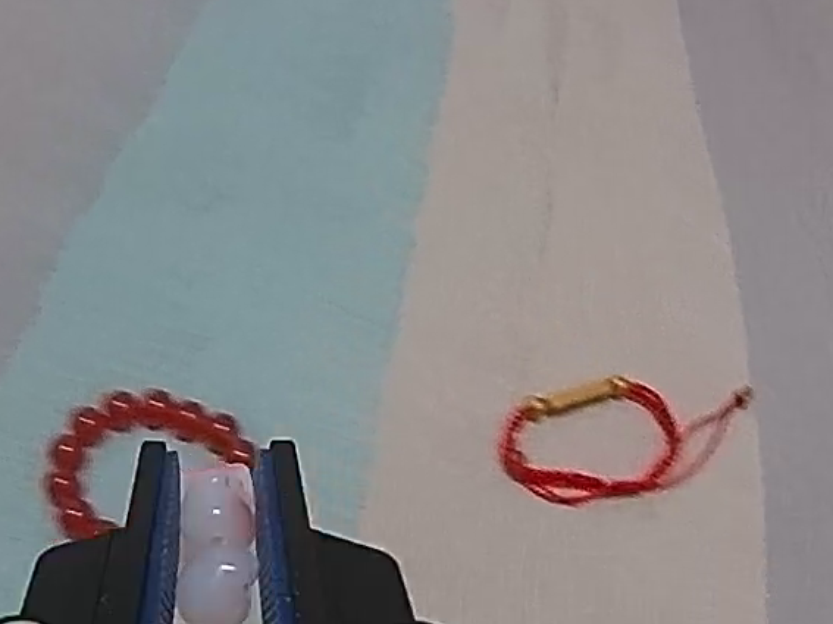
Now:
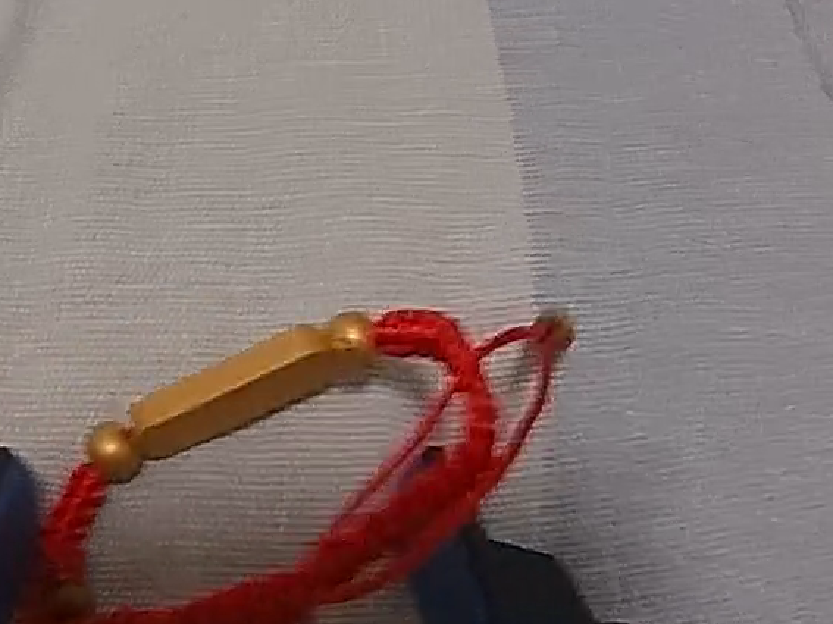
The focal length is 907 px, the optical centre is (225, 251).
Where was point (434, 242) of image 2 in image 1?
[710, 345]
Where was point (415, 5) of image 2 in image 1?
[702, 255]
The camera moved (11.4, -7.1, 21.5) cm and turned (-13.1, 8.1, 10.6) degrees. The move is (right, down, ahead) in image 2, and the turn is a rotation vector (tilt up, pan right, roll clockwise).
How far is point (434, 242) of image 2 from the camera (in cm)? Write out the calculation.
Match in image 1: (710, 345)
Lens distortion: too large to triangulate
Estimated depth ≈ 13.9 cm
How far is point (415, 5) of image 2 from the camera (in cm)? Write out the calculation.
Match in image 1: (702, 255)
Lens distortion: too large to triangulate
Estimated depth ≈ 16.6 cm
